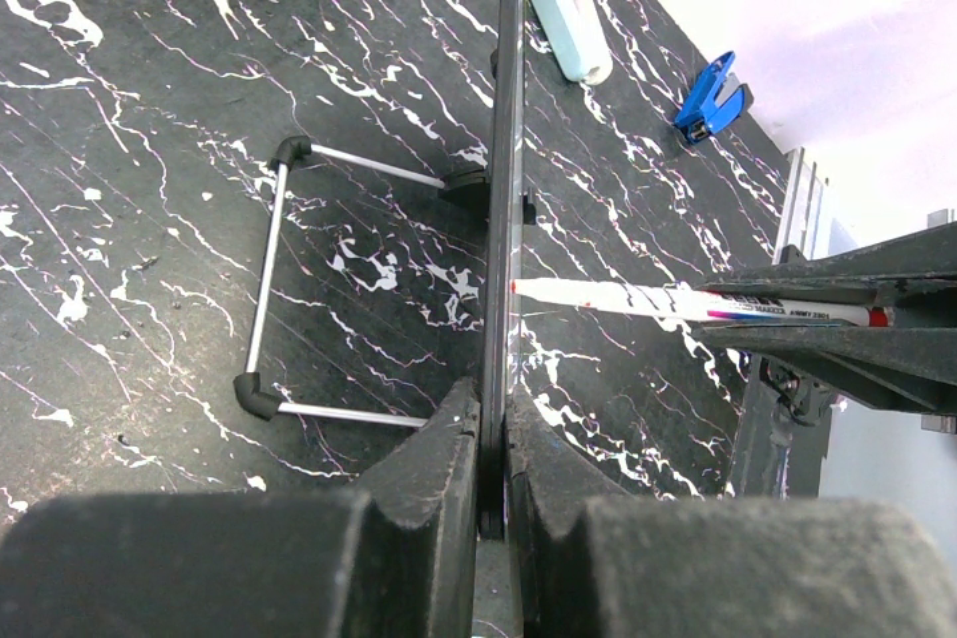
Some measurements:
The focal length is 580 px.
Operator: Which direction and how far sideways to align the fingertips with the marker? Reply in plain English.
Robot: Best guess: 7.0 centimeters to the right.
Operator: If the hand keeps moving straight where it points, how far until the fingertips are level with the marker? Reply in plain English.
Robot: Around 4.4 centimeters to go.
